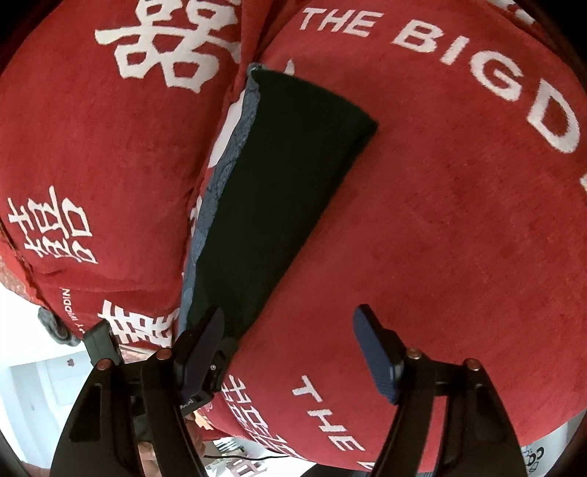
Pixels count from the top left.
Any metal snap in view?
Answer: No.
